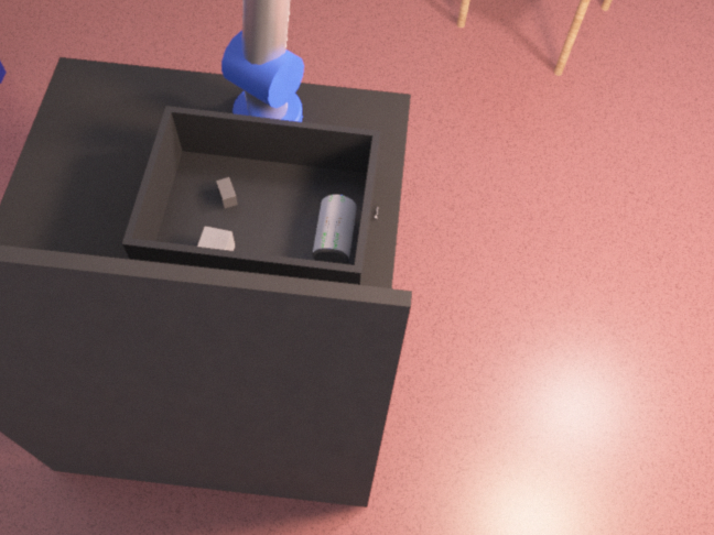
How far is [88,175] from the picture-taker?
4.738 ft

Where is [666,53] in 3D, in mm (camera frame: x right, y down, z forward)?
(1069, -741, 2566)

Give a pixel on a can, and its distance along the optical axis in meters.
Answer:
[335,229], 1.321 meters

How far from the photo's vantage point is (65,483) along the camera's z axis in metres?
1.806

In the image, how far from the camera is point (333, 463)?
1.463 meters

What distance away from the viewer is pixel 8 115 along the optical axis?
2.347 metres

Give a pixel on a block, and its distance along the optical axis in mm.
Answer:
[226,193], 1393 mm

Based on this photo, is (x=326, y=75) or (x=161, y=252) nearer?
(x=161, y=252)

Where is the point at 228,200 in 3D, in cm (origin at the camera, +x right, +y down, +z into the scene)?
(-24.1, -12.5, 139.7)

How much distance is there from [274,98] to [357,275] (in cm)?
39.0

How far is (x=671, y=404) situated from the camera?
1.950m

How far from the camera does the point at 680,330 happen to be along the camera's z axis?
6.743ft

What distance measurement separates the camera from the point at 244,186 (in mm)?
1439

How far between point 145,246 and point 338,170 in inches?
16.54

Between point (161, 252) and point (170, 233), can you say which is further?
point (170, 233)

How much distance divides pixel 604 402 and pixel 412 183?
0.844 m

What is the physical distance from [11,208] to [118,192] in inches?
7.77

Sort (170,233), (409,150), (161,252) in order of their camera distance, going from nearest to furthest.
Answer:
(161,252) → (170,233) → (409,150)

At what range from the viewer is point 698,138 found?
7.838 ft
